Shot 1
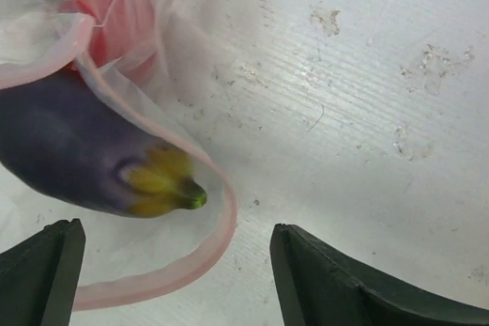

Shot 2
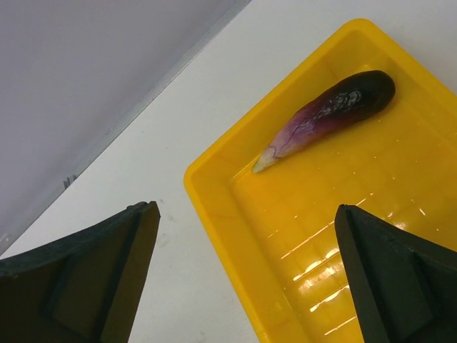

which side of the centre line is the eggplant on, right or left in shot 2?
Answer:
right
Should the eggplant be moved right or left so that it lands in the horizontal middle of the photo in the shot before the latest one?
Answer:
right
